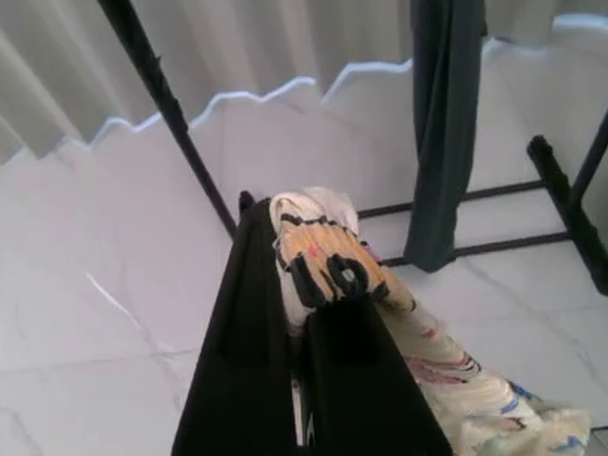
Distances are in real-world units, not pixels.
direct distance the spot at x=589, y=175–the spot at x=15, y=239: 144cm
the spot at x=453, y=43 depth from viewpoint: 51cm
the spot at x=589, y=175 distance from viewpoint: 99cm
